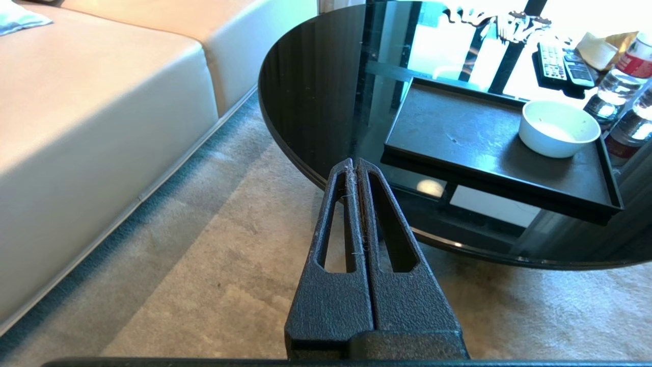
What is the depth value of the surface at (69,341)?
76.3 cm

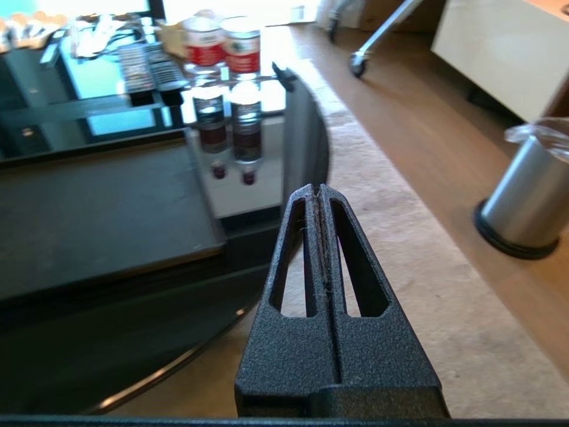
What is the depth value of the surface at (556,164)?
84.4 cm

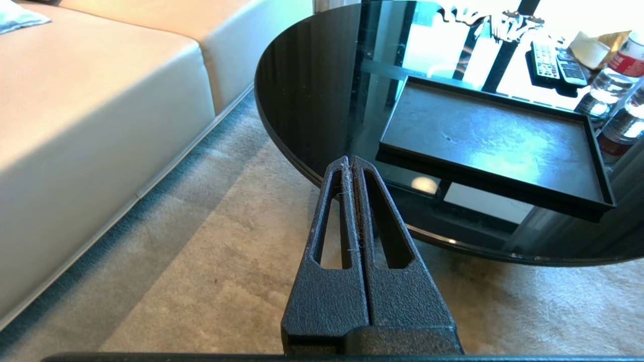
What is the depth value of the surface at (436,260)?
91.0 cm

